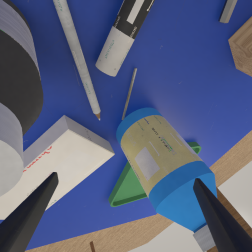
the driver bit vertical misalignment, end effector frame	up: 36 mm
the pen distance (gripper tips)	95 mm
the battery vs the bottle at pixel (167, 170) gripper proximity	the bottle
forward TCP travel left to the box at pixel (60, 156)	48 mm
